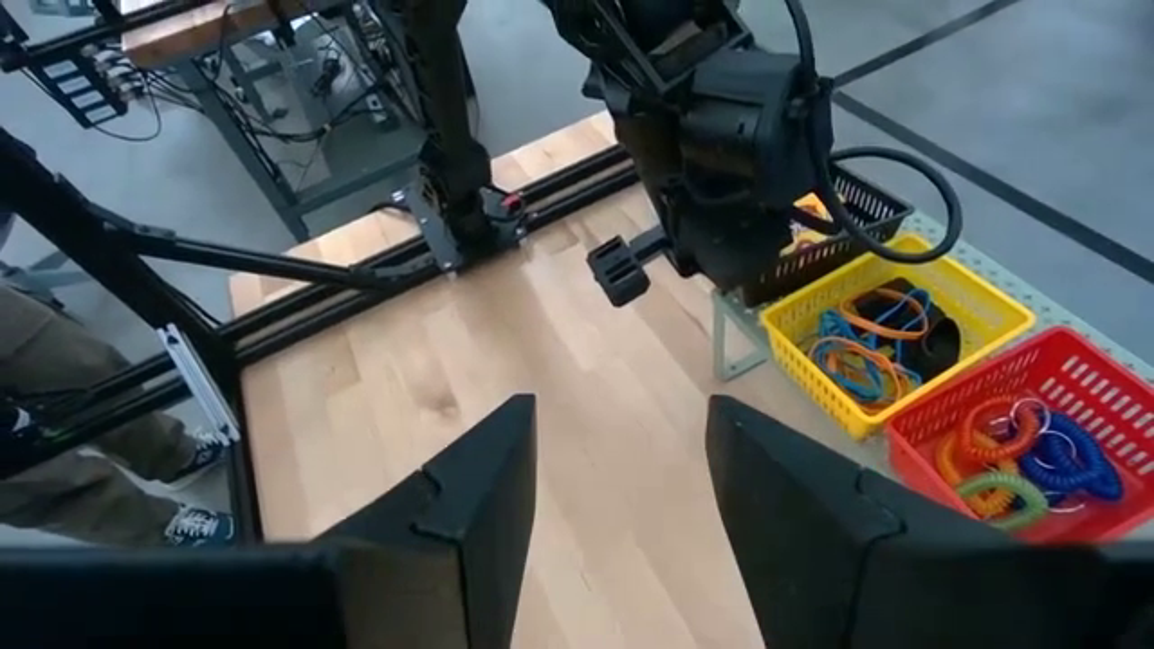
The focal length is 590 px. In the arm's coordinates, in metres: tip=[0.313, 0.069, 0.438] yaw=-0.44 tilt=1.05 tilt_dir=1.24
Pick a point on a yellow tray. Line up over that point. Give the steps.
Yellow tray: pixel (992, 318)
Where the gripper would land: below the picture
Offset right in the picture ≈ 0.251 m
Offset up in the picture ≈ 0.222 m
Picture right, in the arm's axes = (cos(yaw), sin(yaw)) = (cos(-0.44), sin(-0.44)) = (0.905, -0.426)
Picture up, in the arm's axes = (-sin(yaw), cos(yaw)) = (0.426, 0.905)
Move = offset right * picture right + offset up * picture up = 0.251 * (0.905, -0.426) + 0.222 * (0.426, 0.905) = (0.322, 0.094) m
New position = tip + move = (0.313, 0.069) + (0.322, 0.094) = (0.635, 0.163) m
Distance to move = sqrt(0.322^2 + 0.094^2) = 0.335 m
Lined up already (within 0.02 m)? 0.335 >= 0.02, so no
